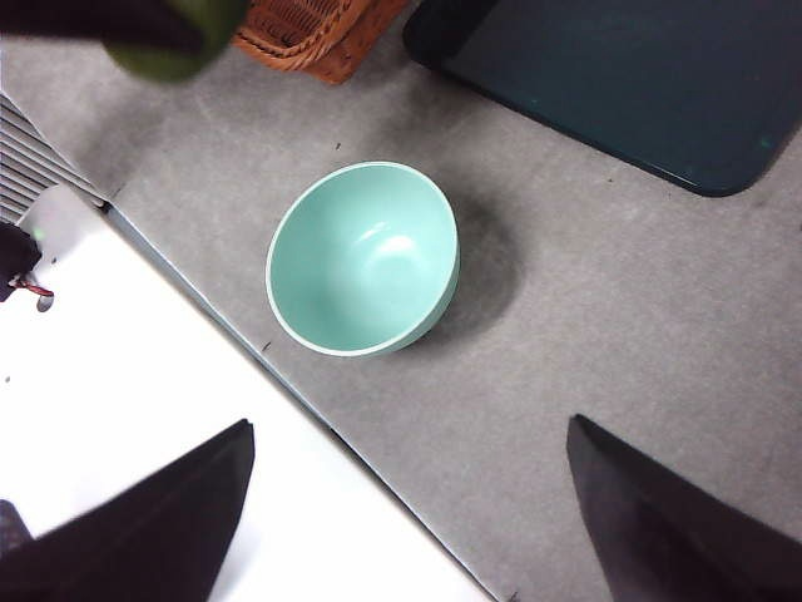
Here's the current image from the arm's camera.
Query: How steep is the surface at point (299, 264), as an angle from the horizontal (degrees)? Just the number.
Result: 75
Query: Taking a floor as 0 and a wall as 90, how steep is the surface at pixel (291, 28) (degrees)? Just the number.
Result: 2
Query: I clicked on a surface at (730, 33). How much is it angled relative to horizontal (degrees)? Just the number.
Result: 1
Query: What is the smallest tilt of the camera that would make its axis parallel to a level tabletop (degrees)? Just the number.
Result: 63
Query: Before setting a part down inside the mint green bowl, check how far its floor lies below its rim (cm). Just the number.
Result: 5.7
